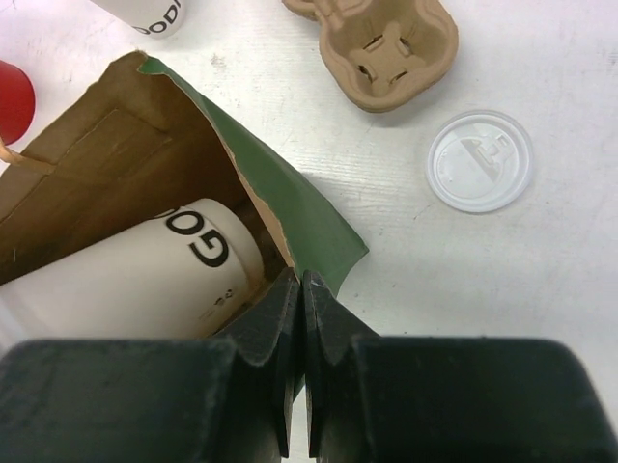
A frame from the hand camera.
The surface at (591, 120) has a depth from the camera of 13.4 inches.
Of the surface at (304, 268) and the surface at (247, 233), the one with the larger depth is the surface at (247, 233).
Of the two, the surface at (356, 48) and the surface at (157, 82), the one nearest the camera is the surface at (157, 82).
The camera sees the surface at (308, 168) at a depth of 15.5 inches.
The range from the camera to the surface at (55, 31) is 18.2 inches.
